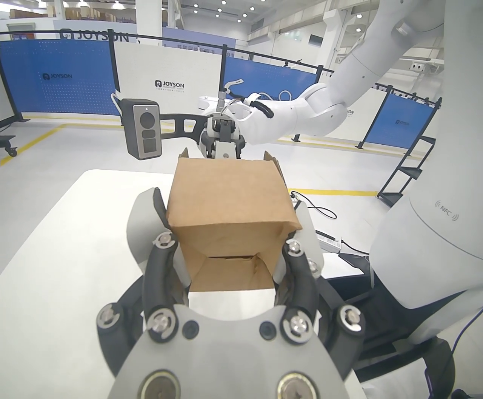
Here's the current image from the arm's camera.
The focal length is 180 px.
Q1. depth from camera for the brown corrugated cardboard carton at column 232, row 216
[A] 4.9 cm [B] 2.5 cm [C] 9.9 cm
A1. [C]

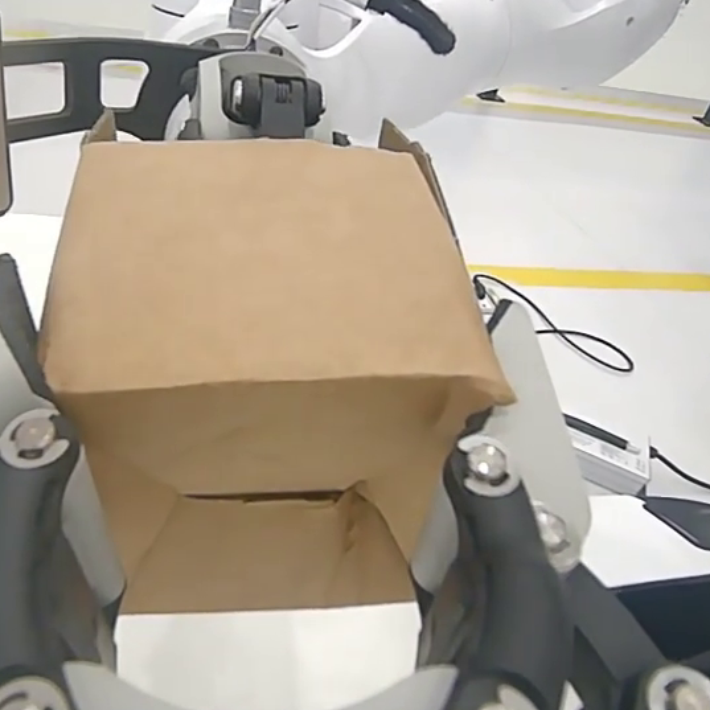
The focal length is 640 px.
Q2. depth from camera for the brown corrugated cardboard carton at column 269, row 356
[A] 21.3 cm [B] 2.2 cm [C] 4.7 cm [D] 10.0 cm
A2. [D]

